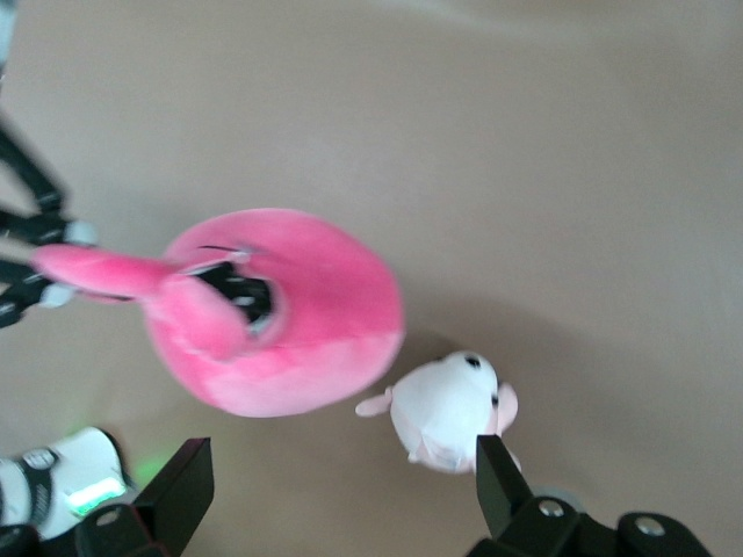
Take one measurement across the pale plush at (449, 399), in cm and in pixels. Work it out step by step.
Real size: about 11.2 cm
Endpoints: (405, 449), (486, 358)
Size in the image = sqrt((486 - 405)^2 + (449 - 358)^2) = 122 px
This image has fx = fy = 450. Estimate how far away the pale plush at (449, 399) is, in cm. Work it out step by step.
Distance from the camera = focal length * real size / size in the image = 450 * 11.2 / 122 = 41.3 cm
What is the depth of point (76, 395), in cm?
90.7
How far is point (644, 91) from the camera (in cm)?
47.4
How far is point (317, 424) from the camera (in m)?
0.65
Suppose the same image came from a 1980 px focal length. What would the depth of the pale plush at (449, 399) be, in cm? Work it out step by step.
Distance from the camera = focal length * real size / size in the image = 1980 * 11.2 / 122 = 181.8 cm
